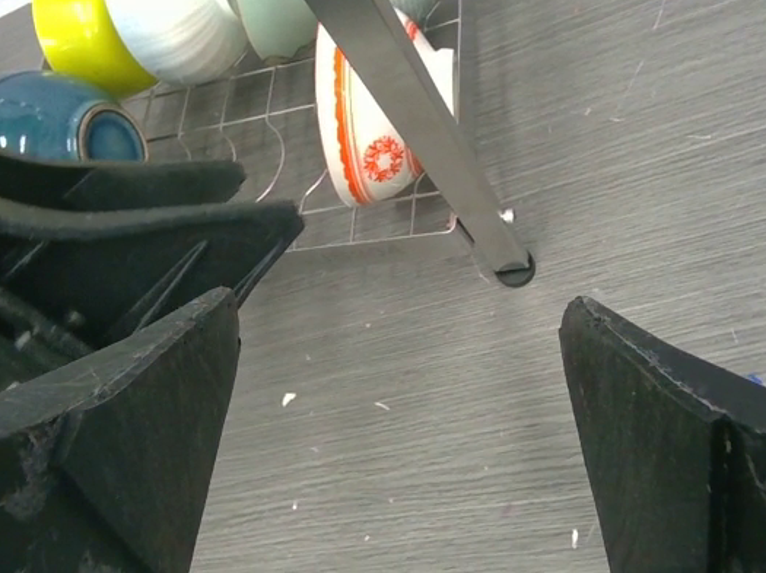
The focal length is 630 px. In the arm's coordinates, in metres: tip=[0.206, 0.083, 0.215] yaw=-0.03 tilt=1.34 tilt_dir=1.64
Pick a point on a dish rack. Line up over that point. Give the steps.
Dish rack: pixel (240, 117)
Where the gripper would land: (564, 429)
Error right in the image ≈ -0.230 m
Error up in the image ≈ 0.253 m
Image right, in the arm's axes = (cos(yaw), sin(yaw)) = (cos(-0.03), sin(-0.03)) = (1.000, -0.030)
Image up, in the arm's axes = (-sin(yaw), cos(yaw)) = (0.030, 1.000)
Move = error right * image right + error up * image up = -0.230 * (1.000, -0.030) + 0.253 * (0.030, 1.000) = (-0.222, 0.260) m
Goal = tip + move = (0.206, 0.083) + (-0.222, 0.260) = (-0.016, 0.343) m
Length of the move = sqrt((-0.222)^2 + 0.260^2) = 0.342 m
Lined up to begin with (within 0.02 m)? 0.342 >= 0.02, so no
